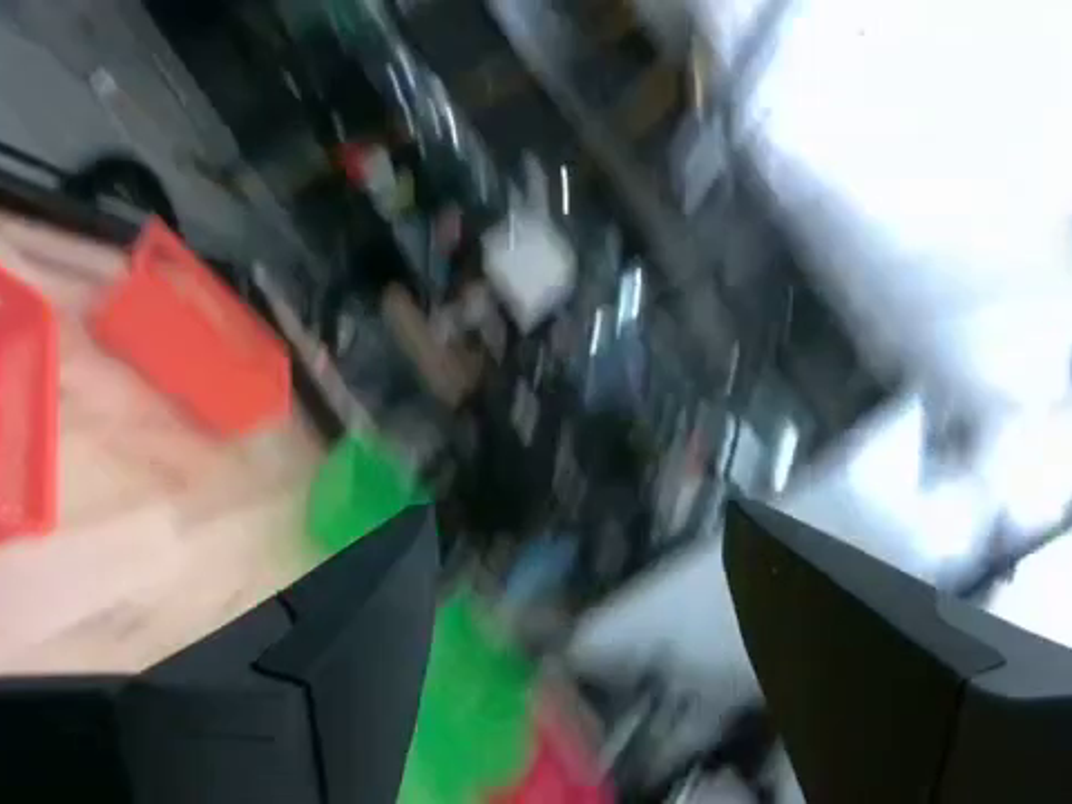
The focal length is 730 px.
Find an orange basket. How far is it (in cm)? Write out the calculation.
Pixel: (173, 322)
Edge pixels: (127, 278), (271, 418)
Apparent size = √((271 - 127)² + (418 - 278)²) = 201 px
Real size ≈ 14.2 cm
Distance = focal length × real size / apparent size = 730 × 14.2 / 201 = 51.6 cm
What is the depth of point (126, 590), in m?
0.359
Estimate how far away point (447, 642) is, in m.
0.644
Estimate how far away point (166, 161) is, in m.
3.714
